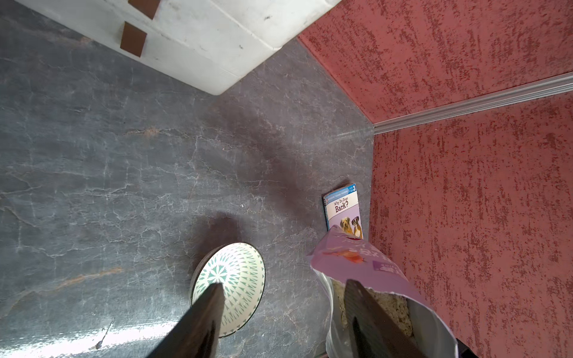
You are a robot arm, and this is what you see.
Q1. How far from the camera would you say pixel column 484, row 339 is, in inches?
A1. Roughly 20.4 in.

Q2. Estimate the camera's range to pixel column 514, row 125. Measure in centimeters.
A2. Its depth is about 58.5 cm.

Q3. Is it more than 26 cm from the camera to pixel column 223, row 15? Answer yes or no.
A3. No.

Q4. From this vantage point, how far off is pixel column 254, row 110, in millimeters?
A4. Looks like 404 mm.

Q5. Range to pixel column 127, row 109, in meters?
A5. 0.260 m or so.

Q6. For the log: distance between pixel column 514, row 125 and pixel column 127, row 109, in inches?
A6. Roughly 36.8 in in a straight line.

